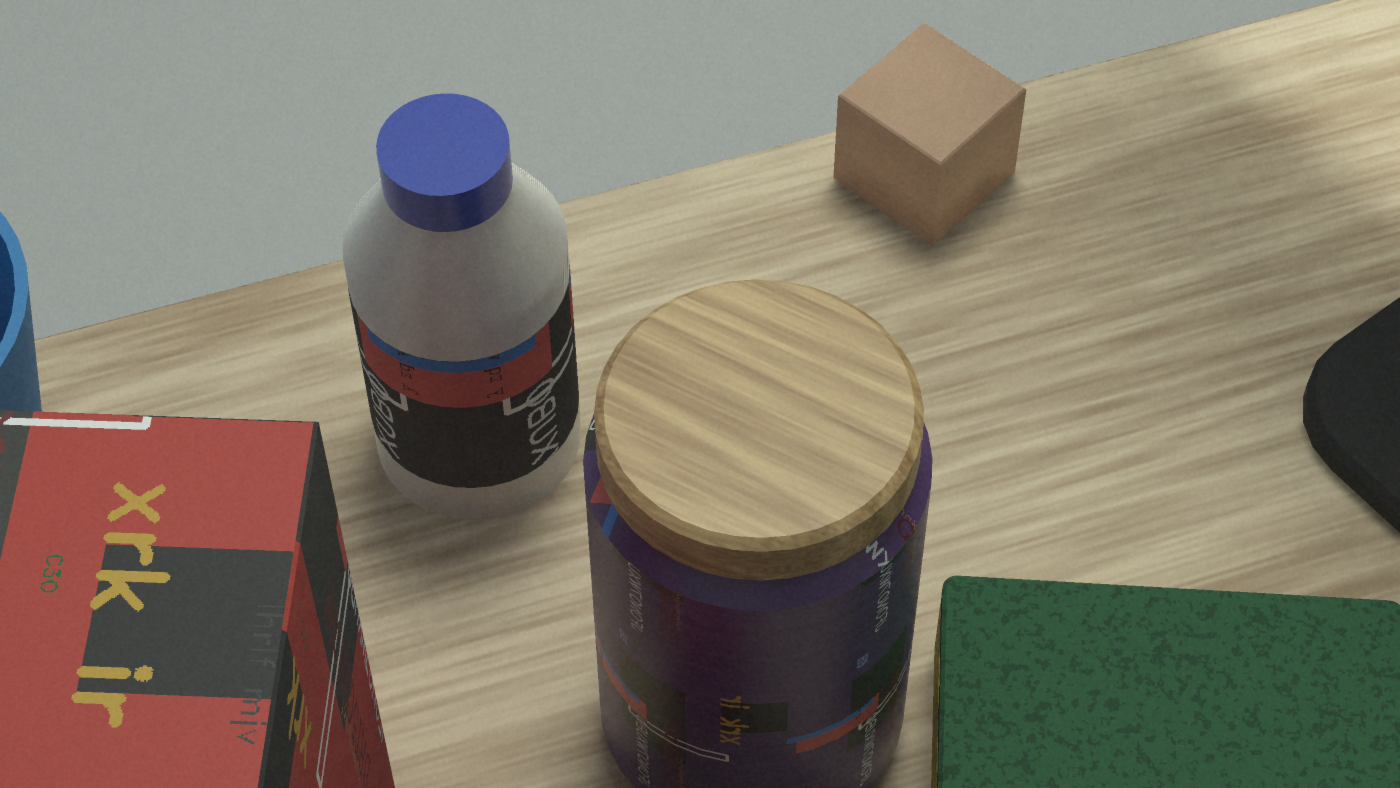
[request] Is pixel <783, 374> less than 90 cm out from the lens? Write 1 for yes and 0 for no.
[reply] 1
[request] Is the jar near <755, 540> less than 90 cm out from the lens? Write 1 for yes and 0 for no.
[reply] 1
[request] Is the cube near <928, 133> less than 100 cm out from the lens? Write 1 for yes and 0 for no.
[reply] 1
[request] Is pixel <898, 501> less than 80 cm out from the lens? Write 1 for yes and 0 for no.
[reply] 1
